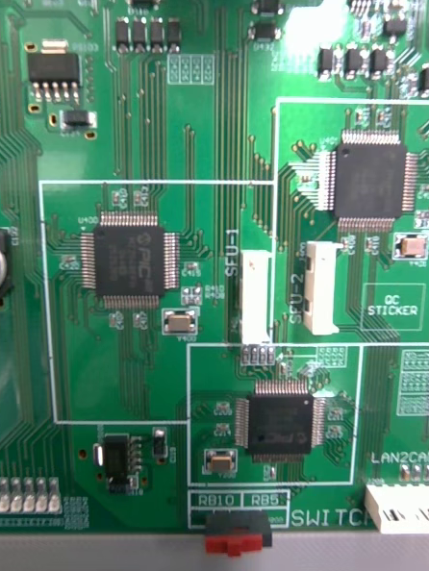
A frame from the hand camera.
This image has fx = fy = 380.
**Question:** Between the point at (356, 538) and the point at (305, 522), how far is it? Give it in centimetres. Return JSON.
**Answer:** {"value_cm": 0.9}

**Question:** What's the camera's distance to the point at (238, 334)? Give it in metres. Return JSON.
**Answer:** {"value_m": 0.057}

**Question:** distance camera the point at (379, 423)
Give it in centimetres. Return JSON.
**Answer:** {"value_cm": 6.0}

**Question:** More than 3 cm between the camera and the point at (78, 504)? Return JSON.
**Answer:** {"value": true}

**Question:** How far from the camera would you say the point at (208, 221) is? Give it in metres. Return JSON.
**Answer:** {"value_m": 0.054}

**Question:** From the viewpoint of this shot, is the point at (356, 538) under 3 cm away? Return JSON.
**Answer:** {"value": false}

